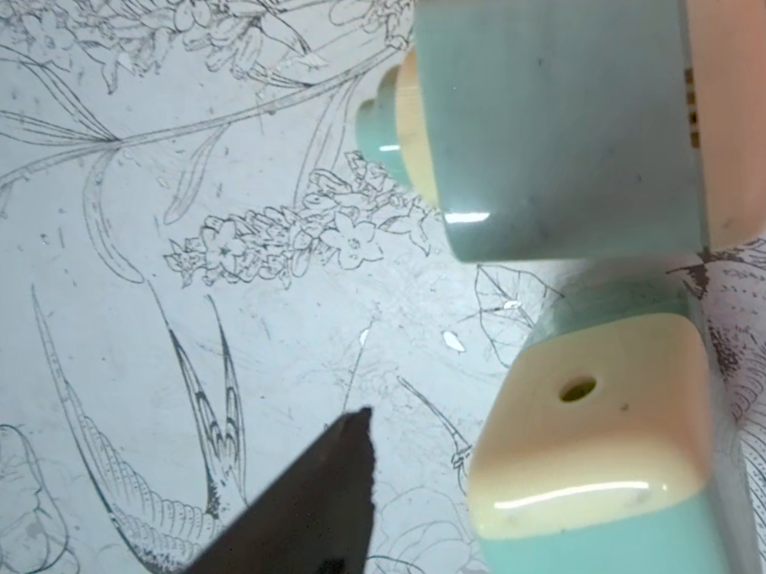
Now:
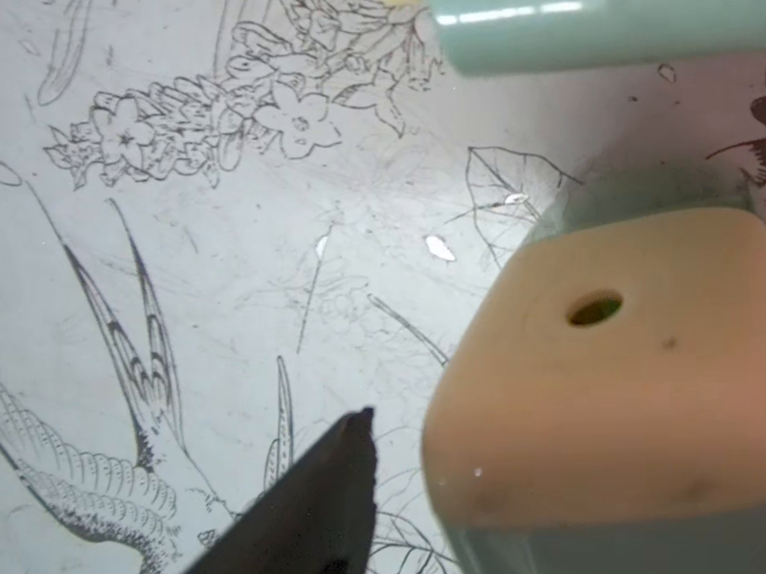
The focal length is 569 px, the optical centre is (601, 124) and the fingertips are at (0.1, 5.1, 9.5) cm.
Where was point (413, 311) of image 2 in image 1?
[431, 390]
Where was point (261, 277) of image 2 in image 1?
[316, 360]
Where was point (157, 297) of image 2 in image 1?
[235, 373]
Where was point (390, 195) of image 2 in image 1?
[417, 299]
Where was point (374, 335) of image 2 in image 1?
[400, 409]
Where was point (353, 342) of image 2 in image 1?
[383, 414]
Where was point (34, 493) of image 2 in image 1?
[121, 533]
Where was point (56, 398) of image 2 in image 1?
[148, 452]
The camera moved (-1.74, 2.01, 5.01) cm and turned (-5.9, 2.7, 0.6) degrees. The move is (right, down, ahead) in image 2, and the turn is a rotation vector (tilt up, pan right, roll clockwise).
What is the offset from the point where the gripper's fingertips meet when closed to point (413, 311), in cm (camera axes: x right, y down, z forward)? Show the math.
In image 1: (431, 390)
Lens distortion: small, but non-square pixels can throw off triangulation
Estimated depth ≈ 16.2 cm
Right of the camera ≈ -5.4 cm
Down from the camera ≈ 5.0 cm
Offset = (right, down, depth) - fingertips = (-5.4, 5.0, 16.2) - (0.1, 5.1, 9.5) = (-5.5, -0.1, 6.7) cm
Would the fingertips close on that exact spot? no
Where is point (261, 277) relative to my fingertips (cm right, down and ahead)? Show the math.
In image 1: (316, 360)
Lens distortion: small
Without the rotation = (316, 360) rotated by (5.9, -2.7, -0.6) degrees = (295, 302)
Shift in x = 295 - 261 = 34 px
Pixels from centre = 295 - 601 = -306 px
Depth = (focal length × move right - pixels from centre × move ahead) / shift = (569 × (-1.74) - (-306) × 5.01) / 34 = (-990.06 - (-1533.06)) / 34 = 543 / 34 = 16.0 cm
Right of the camera ≈ -9.6 cm
Down from the camera ≈ 4.0 cm
Offset = (right, down, depth) - fingertips = (-9.6, 4.0, 16.0) - (0.1, 5.1, 9.5) = (-9.7, -1.1, 6.5) cm
Would the fingertips close on that exact spot? no
